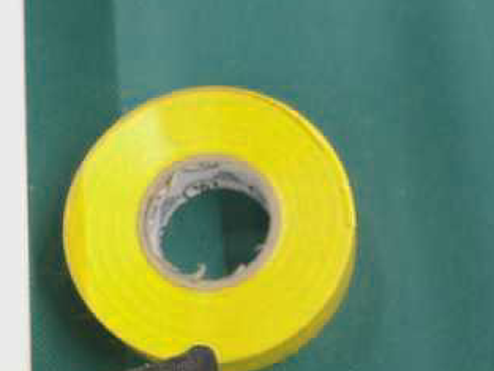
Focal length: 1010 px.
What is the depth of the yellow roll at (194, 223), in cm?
26.0
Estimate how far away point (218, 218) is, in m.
0.27
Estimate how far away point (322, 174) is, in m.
0.26
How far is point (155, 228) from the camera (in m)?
0.27
